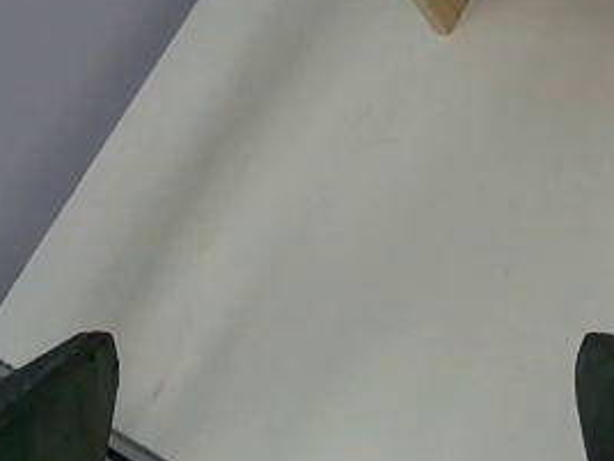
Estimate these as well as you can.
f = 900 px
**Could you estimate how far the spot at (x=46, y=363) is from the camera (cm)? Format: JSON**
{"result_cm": 12.9}

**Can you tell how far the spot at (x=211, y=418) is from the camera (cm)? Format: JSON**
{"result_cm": 67.1}

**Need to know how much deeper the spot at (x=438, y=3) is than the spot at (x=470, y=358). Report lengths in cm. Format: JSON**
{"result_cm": 15.5}

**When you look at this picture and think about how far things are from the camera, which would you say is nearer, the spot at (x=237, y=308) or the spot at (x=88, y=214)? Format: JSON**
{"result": "spot at (x=237, y=308)"}

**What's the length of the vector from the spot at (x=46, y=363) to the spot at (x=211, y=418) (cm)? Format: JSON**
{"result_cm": 55.6}

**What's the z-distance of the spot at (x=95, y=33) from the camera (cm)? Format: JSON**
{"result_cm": 98.3}

